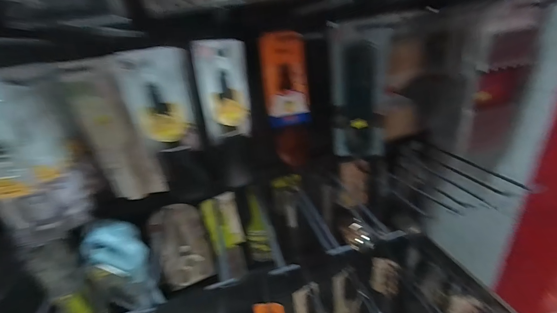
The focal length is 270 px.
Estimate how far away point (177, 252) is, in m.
0.670
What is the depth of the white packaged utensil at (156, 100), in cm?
39.6
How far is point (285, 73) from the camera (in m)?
0.511
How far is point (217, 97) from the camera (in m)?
0.429
